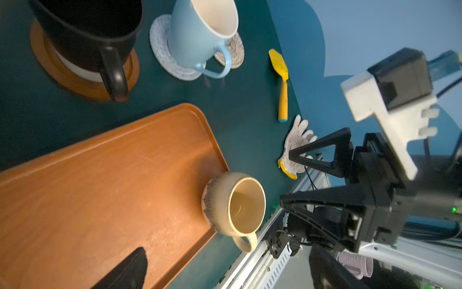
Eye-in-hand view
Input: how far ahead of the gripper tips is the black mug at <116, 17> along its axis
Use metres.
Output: 0.184 m
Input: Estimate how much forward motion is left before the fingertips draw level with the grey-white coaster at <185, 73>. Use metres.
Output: 0.264 m
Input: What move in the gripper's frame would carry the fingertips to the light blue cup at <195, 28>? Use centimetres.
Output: 4.0 cm left, 13.4 cm up, 20.0 cm forward
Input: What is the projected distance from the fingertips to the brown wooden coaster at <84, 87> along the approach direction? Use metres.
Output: 0.159 m
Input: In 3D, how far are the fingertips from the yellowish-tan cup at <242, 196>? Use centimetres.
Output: 20.5 cm
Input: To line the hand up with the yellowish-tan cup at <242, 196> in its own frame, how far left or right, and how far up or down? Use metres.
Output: 0.030 m right, 0.104 m down
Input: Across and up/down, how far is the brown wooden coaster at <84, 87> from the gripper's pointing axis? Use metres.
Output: 0.177 m left, 0.071 m up
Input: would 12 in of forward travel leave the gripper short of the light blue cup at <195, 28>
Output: No
